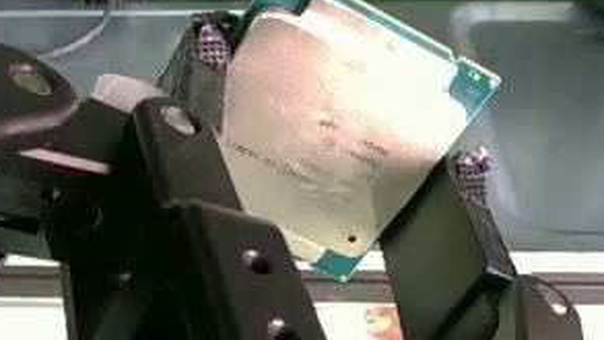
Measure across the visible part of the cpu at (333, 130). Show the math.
Actual size ≈ 4.3 cm
Opposite edges: (227, 71), (424, 180)
Size in the image = √((424 - 227)² + (180 - 71)²) = 225 px
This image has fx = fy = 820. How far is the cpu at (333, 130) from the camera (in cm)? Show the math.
Depth = focal length × actual size / size in the image = 820 × 4.3 / 225 = 15.7 cm
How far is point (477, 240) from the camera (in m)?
0.137
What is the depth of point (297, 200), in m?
0.159
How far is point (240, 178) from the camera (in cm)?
15.4
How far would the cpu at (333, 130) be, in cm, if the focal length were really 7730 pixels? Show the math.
Depth = focal length × actual size / size in the image = 7730 × 4.3 / 225 = 147.7 cm
